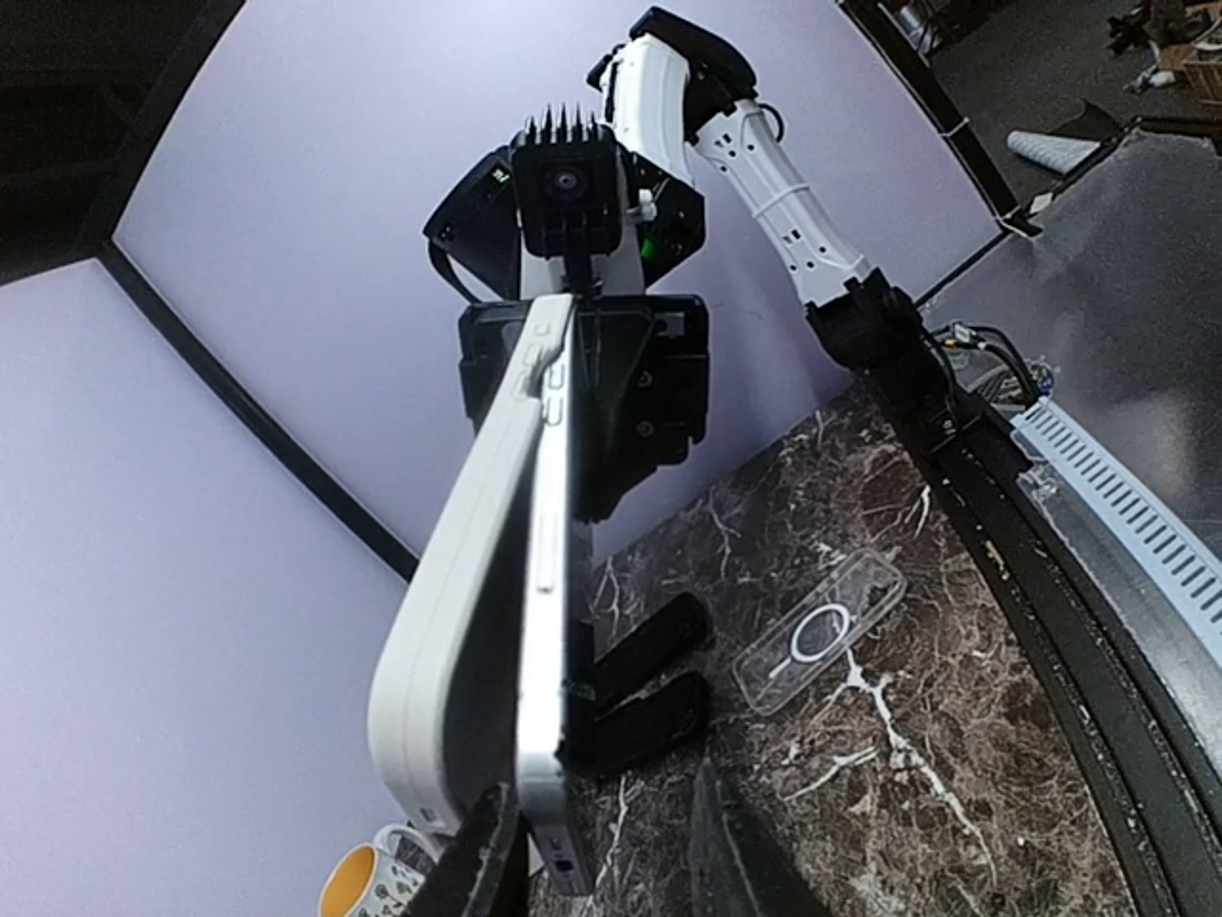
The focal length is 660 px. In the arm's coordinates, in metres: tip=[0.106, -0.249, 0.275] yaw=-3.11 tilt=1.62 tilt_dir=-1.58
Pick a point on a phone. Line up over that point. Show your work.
Phone: at (558, 640)
Going straight down, the gripper lands at: (611, 808)
Gap right in the picture ≈ 0.010 m (measured in the arm's xy plane; from this camera angle, the point appears left of the landing spot)
Gap up in the picture ≈ 0.014 m
Picture right, in the arm's axes = (cos(yaw), sin(yaw)) = (cos(-3.11), sin(-3.11)) = (-1.000, -0.032)
Picture up, in the arm's axes = (-sin(yaw), cos(yaw)) = (0.032, -1.000)
Move = gap right × picture right + gap up × picture up = 0.010 × (-1.000, -0.032) + 0.014 × (0.032, -1.000) = (-0.010, -0.014) m
New position = tip + move = (0.106, -0.249) + (-0.010, -0.014) = (0.096, -0.263) m
Distance to move = √((-0.010)² + (-0.014)²) = 0.017 m
Lined up before the move (within 0.02 m)? 0.017 < 0.02, so yes
